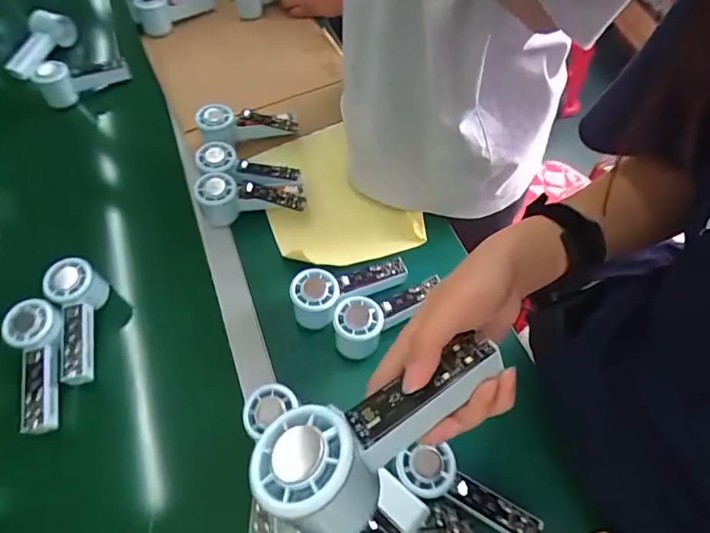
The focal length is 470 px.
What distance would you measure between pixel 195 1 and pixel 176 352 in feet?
2.94

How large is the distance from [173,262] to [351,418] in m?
1.08

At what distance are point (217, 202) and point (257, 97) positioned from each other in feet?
1.60

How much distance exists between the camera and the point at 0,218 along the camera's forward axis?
36.39 inches

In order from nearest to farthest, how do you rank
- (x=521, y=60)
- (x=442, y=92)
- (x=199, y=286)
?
(x=521, y=60) → (x=442, y=92) → (x=199, y=286)

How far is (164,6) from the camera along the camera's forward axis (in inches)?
34.25

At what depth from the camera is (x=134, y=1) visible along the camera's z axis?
0.86m

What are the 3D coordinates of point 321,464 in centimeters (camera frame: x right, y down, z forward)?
(-1.7, 10.1, 23.9)

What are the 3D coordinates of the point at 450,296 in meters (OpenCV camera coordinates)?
(0.055, 0.018, 0.269)

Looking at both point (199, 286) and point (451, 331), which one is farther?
point (199, 286)

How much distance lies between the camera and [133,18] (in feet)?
2.95

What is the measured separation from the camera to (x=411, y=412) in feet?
0.85

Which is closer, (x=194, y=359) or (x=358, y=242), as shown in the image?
(x=358, y=242)

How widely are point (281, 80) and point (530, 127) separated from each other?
1.875ft

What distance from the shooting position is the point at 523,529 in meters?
0.45

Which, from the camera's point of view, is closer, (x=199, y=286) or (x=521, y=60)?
(x=521, y=60)

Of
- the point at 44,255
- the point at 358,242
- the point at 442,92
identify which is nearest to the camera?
the point at 442,92

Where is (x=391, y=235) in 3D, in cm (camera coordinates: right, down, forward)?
(5.3, -4.5, 68.1)

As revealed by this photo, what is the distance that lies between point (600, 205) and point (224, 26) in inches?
30.87

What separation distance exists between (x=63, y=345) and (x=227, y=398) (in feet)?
3.10

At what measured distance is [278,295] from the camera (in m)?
0.75

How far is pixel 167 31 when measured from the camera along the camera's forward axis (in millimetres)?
916

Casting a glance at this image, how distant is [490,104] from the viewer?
52.4cm
